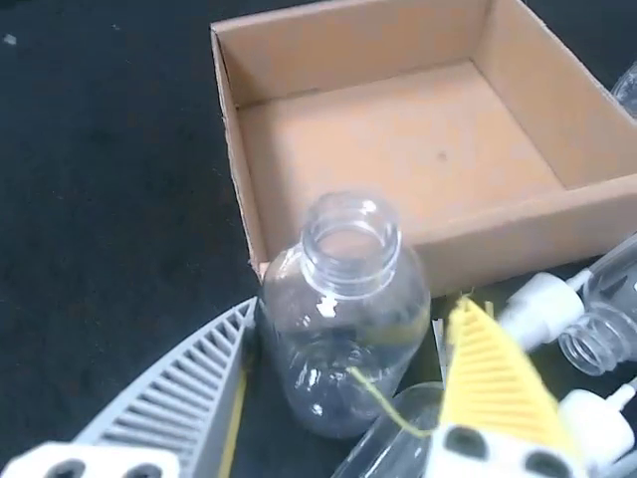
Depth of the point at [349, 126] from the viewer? approx. 266 millimeters
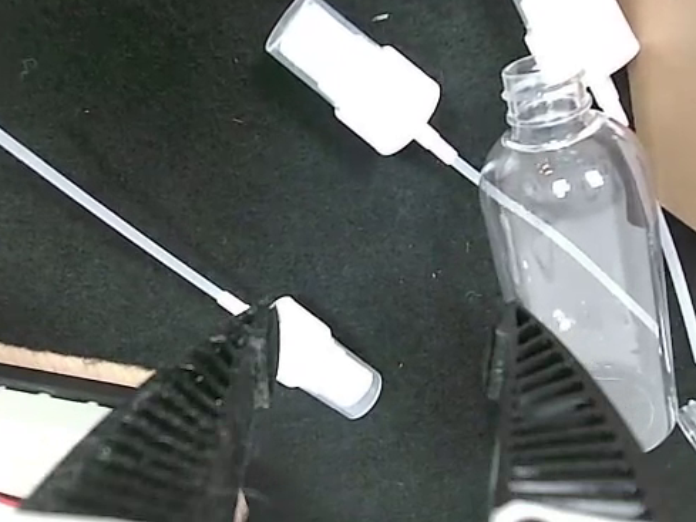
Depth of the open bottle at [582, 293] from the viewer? approx. 165 millimeters
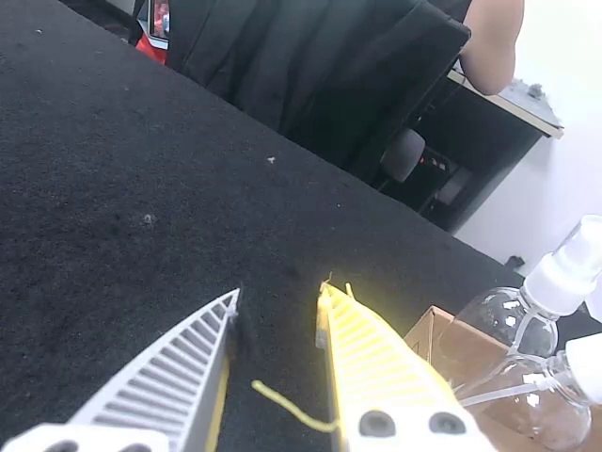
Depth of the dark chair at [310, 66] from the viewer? approx. 508 millimeters
